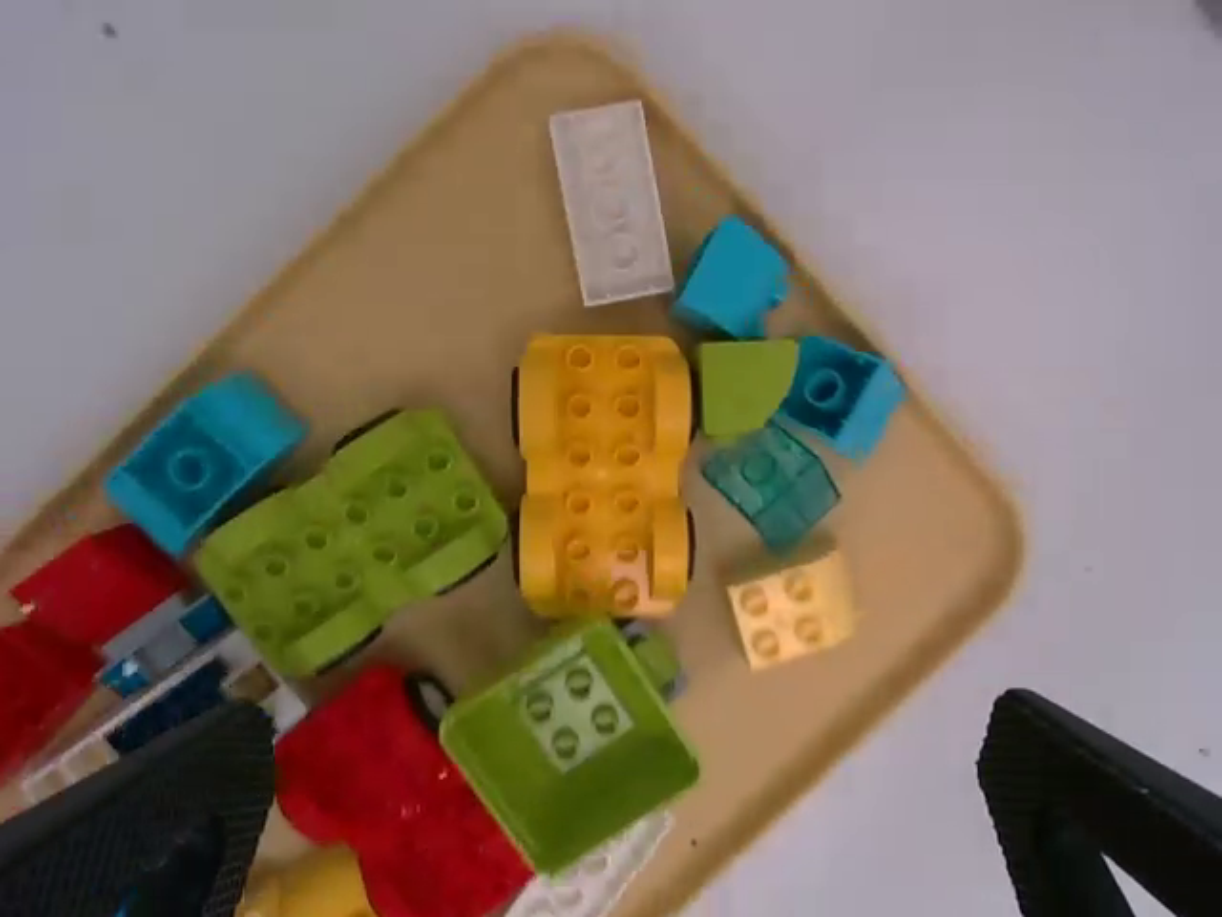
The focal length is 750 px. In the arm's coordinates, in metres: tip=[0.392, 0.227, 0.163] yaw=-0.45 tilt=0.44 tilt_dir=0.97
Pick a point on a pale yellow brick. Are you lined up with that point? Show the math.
Pale yellow brick: pixel (793, 608)
Going straight down, the gripper lands at: (597, 556)
Offset right in the picture ≈ 0.071 m
Offset up in the picture ≈ -0.022 m
Picture right, in the arm's axes = (cos(yaw), sin(yaw)) = (cos(-0.45), sin(-0.45)) = (0.900, -0.435)
Picture up, in the arm's axes = (-sin(yaw), cos(yaw)) = (0.435, 0.900)
Move = offset right · picture right + offset up · picture up = 0.071 · (0.900, -0.435) + (-0.022) · (0.435, 0.900) = (0.054, -0.051) m
Target = tip + move = (0.392, 0.227) + (0.054, -0.051) = (0.446, 0.176) m
Distance to move = √(0.054² + (-0.051)²) = 0.074 m
Lined up (within 0.02 m)? 0.074 ≥ 0.02, so no
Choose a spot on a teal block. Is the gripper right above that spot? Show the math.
Teal block: pixel (205, 461)
Going straight down, the gripper lands at: (597, 556)
Offset right in the picture ≈ -0.128 m
Offset up in the picture ≈ 0.034 m
Picture right, in the arm's axes = (cos(yaw), sin(yaw)) = (cos(-0.45), sin(-0.45)) = (0.900, -0.435)
Picture up, in the arm's axes = (-sin(yaw), cos(yaw)) = (0.435, 0.900)
Move = offset right · picture right + offset up · picture up = -0.128 · (0.900, -0.435) + 0.034 · (0.435, 0.900) = (-0.100, 0.086) m
Target = tip + move = (0.392, 0.227) + (-0.100, 0.086) = (0.292, 0.313) m
Distance to move = √((-0.100)² + 0.086²) = 0.132 m
Lined up (within 0.02 m)? 0.132 ≥ 0.02, so no
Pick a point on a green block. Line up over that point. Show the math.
Green block: pixel (575, 736)
Going straight down, the gripper lands at: (597, 556)
Offset right in the picture ≈ -0.008 m
Offset up in the picture ≈ -0.063 m
Picture right, in the arm's axes = (cos(yaw), sin(yaw)) = (cos(-0.45), sin(-0.45)) = (0.900, -0.435)
Picture up, in the arm's axes = (-sin(yaw), cos(yaw)) = (0.435, 0.900)
Move = offset right · picture right + offset up · picture up = -0.008 · (0.900, -0.435) + (-0.063) · (0.435, 0.900) = (-0.035, -0.053) m
Target = tip + move = (0.392, 0.227) + (-0.035, -0.053) = (0.357, 0.174) m
Distance to move = √((-0.035)² + (-0.053)²) = 0.064 m
Lined up before the move (within 0.02 m)? 0.064 ≥ 0.02, so no
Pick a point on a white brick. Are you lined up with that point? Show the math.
White brick: pixel (615, 201)
Going straight down, the gripper lands at: (597, 556)
Offset right in the picture ≈ 0.008 m
Offset up in the picture ≈ 0.122 m
Picture right, in the arm's axes = (cos(yaw), sin(yaw)) = (cos(-0.45), sin(-0.45)) = (0.900, -0.435)
Picture up, in the arm's axes = (-sin(yaw), cos(yaw)) = (0.435, 0.900)
Move = offset right · picture right + offset up · picture up = 0.008 · (0.900, -0.435) + 0.122 · (0.435, 0.900) = (0.060, 0.106) m
Target = tip + move = (0.392, 0.227) + (0.060, 0.106) = (0.452, 0.333) m
Distance to move = √(0.060² + 0.106²) = 0.122 m
Lined up (within 0.02 m)? 0.122 ≥ 0.02, so no
